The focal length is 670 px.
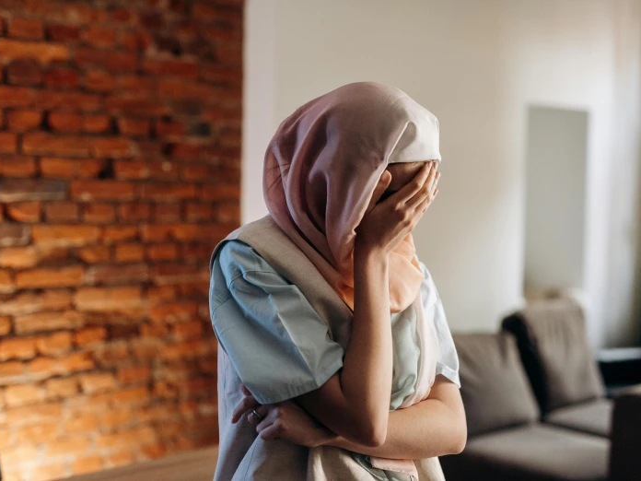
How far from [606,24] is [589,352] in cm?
208

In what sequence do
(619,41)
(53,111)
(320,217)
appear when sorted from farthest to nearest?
1. (619,41)
2. (53,111)
3. (320,217)

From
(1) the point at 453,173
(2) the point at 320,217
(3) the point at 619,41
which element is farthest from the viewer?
(3) the point at 619,41

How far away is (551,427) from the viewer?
10.9 ft

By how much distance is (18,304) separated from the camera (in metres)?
2.44

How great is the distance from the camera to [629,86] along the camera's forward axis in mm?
4408

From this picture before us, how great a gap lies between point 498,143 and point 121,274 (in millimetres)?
2199

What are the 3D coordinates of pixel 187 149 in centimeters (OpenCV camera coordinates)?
(-54, -37, 274)

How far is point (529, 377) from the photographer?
3542 mm

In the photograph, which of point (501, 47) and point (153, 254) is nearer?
point (153, 254)

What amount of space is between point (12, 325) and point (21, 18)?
1.10 meters

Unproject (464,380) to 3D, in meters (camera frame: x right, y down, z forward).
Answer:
(0.65, 0.63, 3.03)

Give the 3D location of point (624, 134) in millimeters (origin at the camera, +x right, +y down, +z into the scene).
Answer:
(2006, -701, 4400)

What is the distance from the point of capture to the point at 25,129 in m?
2.41

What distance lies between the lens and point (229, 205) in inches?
112

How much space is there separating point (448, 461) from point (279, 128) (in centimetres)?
219

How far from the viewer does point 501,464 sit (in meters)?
2.78

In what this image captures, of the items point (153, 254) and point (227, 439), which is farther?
point (153, 254)

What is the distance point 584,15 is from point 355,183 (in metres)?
3.72

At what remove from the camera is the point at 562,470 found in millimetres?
2702

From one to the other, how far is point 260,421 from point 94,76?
74.2 inches

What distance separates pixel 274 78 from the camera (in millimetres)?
2866
